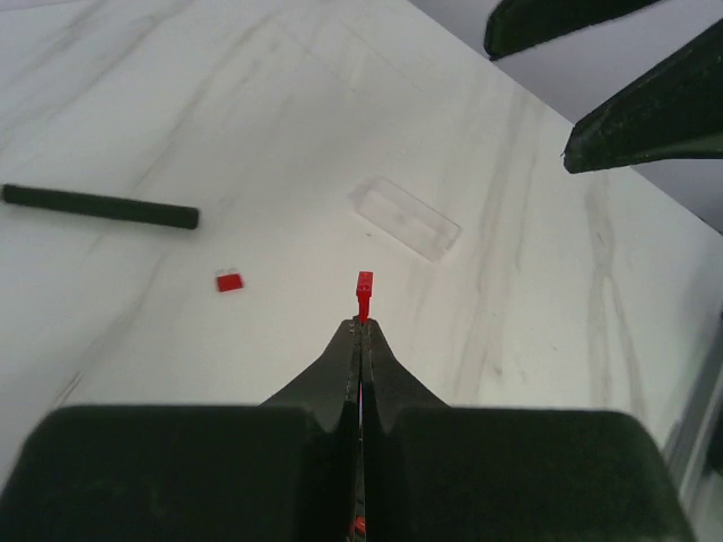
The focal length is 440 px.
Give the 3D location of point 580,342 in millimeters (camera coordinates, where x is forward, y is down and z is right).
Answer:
(400, 63, 199)

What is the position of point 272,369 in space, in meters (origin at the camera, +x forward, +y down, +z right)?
(0.312, 0.068, -0.063)

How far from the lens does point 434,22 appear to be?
670 mm

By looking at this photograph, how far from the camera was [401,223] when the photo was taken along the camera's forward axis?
0.42 m

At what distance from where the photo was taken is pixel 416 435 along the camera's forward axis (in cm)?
3.3

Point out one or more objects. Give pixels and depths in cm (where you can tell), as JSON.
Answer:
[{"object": "small red fuse", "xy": [364, 296]}, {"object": "clear plastic cover", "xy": [408, 217]}, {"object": "loose red fuse", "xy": [231, 280], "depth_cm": 33.9}]

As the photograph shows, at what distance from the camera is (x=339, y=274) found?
14.59 inches

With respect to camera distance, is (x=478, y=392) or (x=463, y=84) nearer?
(x=478, y=392)

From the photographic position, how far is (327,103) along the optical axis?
49.3cm

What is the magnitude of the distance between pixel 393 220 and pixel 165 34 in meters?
0.33

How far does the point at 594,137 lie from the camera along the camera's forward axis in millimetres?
111

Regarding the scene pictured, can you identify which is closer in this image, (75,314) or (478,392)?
(75,314)

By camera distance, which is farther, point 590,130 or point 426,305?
point 426,305

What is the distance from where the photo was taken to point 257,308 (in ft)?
1.09

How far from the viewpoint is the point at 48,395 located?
0.872 feet

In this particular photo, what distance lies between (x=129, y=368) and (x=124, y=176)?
17.1 centimetres

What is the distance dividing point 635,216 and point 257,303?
46.3cm

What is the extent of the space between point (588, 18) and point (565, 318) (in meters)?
0.32
